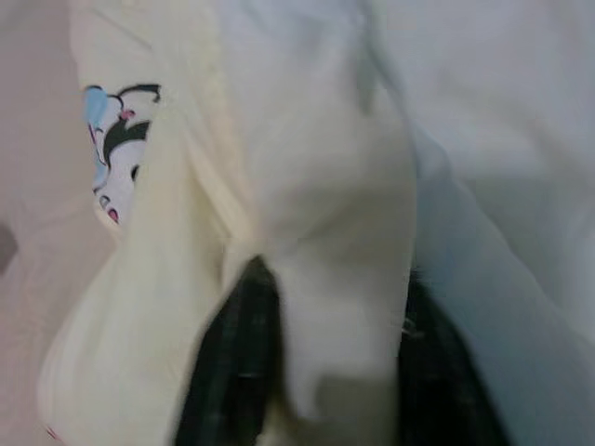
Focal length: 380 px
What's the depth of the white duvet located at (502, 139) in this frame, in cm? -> The white duvet located at (502, 139) sits about 12.7 cm away.
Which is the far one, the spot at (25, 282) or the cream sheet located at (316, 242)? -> Looks like the spot at (25, 282).
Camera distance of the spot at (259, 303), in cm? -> It's 7.8 cm away.
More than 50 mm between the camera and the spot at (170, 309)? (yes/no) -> yes
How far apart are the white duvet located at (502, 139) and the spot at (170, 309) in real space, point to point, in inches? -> It comes to 4.7 in.
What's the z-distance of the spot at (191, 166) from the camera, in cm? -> The depth is 11.7 cm.
